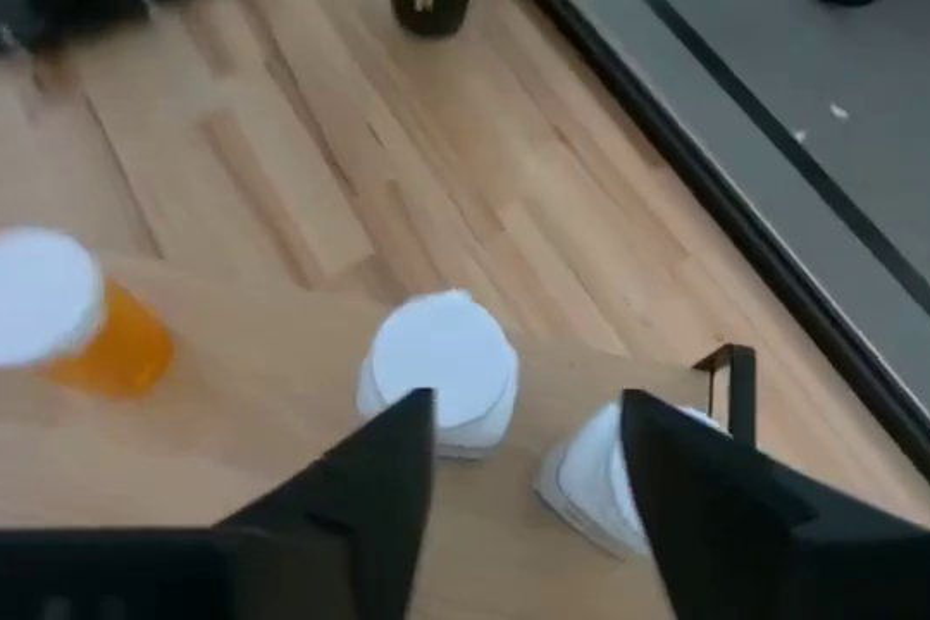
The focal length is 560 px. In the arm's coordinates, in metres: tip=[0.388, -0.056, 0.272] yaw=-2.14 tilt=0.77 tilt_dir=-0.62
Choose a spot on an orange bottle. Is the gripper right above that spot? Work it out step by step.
Orange bottle: pixel (31, 309)
Spot straight below the gripper: (492, 484)
Gap right in the image ≈ -0.145 m
Gap up in the image ≈ 0.041 m
Image right, in the arm's axes = (cos(yaw), sin(yaw)) = (cos(-2.14), sin(-2.14)) = (-0.539, -0.842)
Image up, in the arm's axes = (-sin(yaw), cos(yaw)) = (0.842, -0.539)
Move = gap right × image right + gap up × image up = -0.145 × (-0.539, -0.842) + 0.041 × (0.842, -0.539) = (0.113, 0.100) m
Target = tip + move = (0.388, -0.056) + (0.113, 0.100) = (0.501, 0.044) m
Distance to move = √(0.113² + 0.100²) = 0.151 m
Lined up (within 0.02 m)? 0.151 ≥ 0.02, so no
